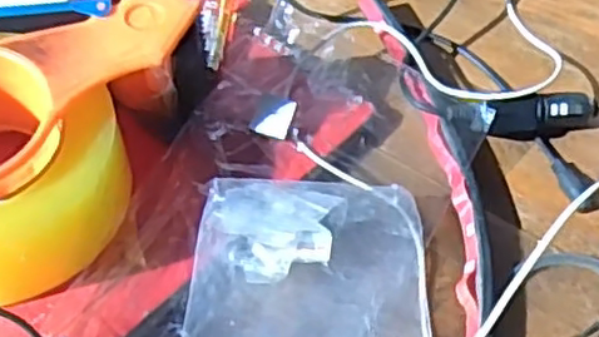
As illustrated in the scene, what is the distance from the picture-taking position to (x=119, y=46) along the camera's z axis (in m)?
0.365

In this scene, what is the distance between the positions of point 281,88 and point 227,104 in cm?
3.1

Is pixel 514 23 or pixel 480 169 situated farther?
pixel 514 23

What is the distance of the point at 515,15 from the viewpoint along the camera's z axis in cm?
49.7

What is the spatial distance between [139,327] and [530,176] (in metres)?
0.217

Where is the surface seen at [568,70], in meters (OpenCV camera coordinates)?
(0.156, -0.056, 0.469)

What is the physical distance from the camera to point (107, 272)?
359 mm

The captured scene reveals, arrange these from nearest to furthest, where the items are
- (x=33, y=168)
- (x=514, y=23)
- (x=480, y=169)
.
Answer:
1. (x=33, y=168)
2. (x=480, y=169)
3. (x=514, y=23)

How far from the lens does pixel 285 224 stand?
14.17 inches

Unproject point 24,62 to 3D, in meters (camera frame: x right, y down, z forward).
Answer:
(-0.119, -0.045, 0.359)

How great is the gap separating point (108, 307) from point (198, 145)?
0.298 ft

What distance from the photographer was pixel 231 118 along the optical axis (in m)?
0.409

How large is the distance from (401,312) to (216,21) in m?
0.194

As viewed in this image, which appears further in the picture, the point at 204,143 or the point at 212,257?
the point at 204,143

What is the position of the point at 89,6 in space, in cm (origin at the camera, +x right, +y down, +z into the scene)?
(-9.5, -7.3, 37.9)

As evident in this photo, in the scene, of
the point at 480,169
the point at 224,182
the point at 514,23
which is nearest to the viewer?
the point at 224,182

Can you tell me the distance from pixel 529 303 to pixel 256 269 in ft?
0.434

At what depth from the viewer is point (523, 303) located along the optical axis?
37.8cm

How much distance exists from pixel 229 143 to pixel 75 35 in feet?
0.283

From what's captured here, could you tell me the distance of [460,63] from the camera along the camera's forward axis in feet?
1.544

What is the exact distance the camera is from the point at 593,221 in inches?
16.20

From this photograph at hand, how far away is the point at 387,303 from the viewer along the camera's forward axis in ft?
1.200
